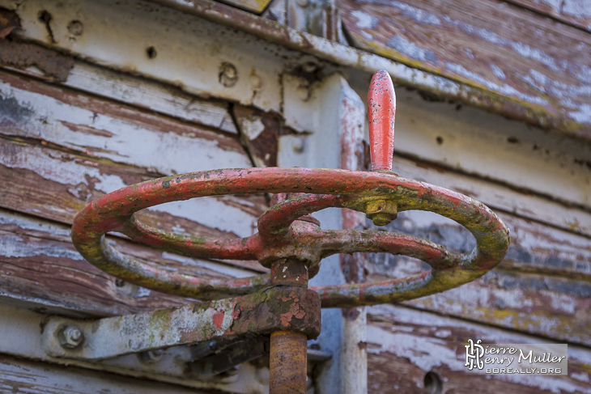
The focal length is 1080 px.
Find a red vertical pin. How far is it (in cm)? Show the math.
Location: (381, 120)
Opposite edges: (381, 69), (381, 169)
Size in pixels = 169 − 69 = 100 px
Physical size ≈ 9.9 cm
Depth = focal length × physical size / size in pixels = 1080 × 9.9 / 100 = 106.9 cm
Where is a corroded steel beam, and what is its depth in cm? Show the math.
Location: (187, 325)
Opposite edges: (41, 342), (318, 306)
Size in pixels = √((318 − 41)² + (342 − 306)²) = 279 px
Physical size ≈ 30.3 cm
Depth = focal length × physical size / size in pixels = 1080 × 30.3 / 279 = 117.3 cm
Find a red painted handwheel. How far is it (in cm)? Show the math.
Location: (299, 236)
Opposite edges: (72, 233), (499, 220)
Size in pixels = √((499 − 72)² + (233 − 220)²) = 427 px
Physical size ≈ 43.5 cm
Depth = focal length × physical size / size in pixels = 1080 × 43.5 / 427 = 110.0 cm
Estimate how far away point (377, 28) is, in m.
1.581
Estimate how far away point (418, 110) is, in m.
1.615
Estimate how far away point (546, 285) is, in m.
1.669
